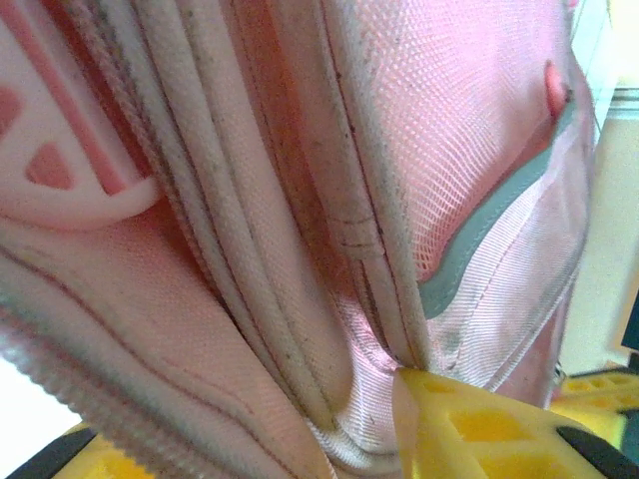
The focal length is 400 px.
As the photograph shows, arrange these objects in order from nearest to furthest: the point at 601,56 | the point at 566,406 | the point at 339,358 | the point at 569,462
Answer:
the point at 569,462, the point at 339,358, the point at 566,406, the point at 601,56

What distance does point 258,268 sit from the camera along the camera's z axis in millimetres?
75

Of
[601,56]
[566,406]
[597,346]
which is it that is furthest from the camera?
[597,346]

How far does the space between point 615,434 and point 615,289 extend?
1.949 ft

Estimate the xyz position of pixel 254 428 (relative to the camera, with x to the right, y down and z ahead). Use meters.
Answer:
(-0.012, 0.035, 0.074)

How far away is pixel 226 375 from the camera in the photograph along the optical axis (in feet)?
0.241

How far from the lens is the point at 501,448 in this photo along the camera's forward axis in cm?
6.5

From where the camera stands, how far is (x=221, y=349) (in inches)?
2.92

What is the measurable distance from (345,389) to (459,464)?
0.123 feet

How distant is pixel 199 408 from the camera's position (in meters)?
0.069

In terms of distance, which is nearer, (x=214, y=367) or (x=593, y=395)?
(x=214, y=367)

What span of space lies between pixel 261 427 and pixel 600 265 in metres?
0.790

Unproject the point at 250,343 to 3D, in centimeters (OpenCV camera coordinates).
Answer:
(-1.4, 2.1, 8.0)

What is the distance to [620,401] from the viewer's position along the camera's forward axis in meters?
0.205

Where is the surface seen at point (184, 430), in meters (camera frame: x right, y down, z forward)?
(-0.023, 0.032, 0.067)

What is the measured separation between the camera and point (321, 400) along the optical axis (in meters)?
0.091

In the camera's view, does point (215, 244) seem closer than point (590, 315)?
Yes

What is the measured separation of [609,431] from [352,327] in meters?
0.184

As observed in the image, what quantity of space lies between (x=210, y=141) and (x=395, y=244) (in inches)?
1.82

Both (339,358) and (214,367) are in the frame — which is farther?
(339,358)

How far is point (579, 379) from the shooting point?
233 millimetres

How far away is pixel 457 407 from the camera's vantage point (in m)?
0.076

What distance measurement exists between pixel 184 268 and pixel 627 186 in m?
0.828
